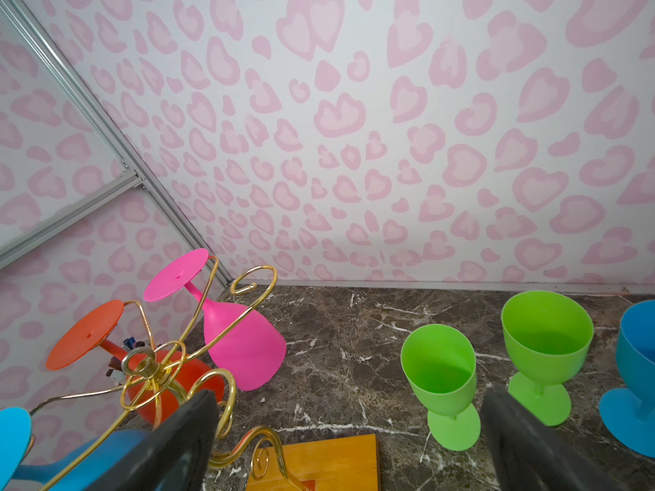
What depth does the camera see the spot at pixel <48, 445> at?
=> 63.9 cm.
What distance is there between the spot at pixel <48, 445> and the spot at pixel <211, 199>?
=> 60.9 cm.
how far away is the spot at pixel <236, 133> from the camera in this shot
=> 60.6 cm.
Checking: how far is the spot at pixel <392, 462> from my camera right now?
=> 39.3 cm.
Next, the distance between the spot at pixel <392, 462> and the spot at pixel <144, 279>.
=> 75.6 cm.
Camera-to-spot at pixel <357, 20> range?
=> 39.6 cm.
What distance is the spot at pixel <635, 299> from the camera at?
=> 40.8 cm.
